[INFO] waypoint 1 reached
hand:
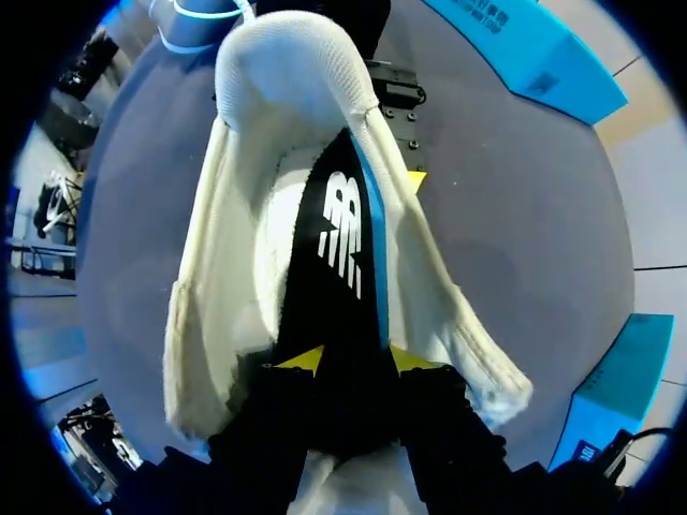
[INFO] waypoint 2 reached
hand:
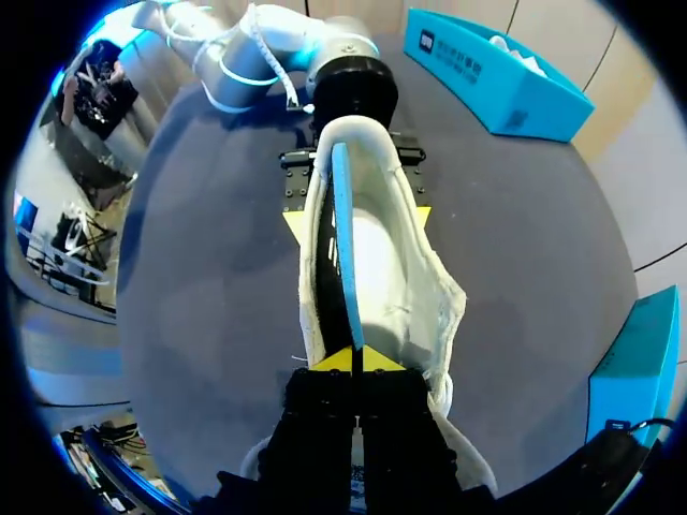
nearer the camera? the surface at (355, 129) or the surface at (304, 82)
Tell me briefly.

That's the surface at (355, 129).

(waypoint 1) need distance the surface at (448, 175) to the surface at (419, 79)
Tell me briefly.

It comes to 4.5 inches.

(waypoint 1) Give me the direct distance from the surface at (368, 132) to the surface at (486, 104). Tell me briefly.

roughly 8.5 inches

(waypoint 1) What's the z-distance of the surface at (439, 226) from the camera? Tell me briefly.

6.1 inches from the camera.

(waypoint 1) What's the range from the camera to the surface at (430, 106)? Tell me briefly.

It's roughly 6.4 inches from the lens.

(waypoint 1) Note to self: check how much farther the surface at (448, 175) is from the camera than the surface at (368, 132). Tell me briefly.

My estimate is 3.8 inches.

